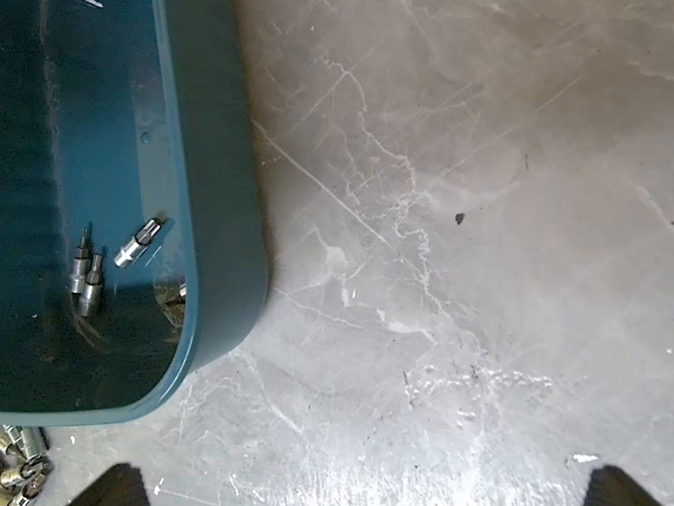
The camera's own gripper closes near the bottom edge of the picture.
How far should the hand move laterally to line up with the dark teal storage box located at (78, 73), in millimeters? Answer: 167 millimeters left.
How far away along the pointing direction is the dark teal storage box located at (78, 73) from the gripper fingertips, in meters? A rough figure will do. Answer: 0.22 meters.
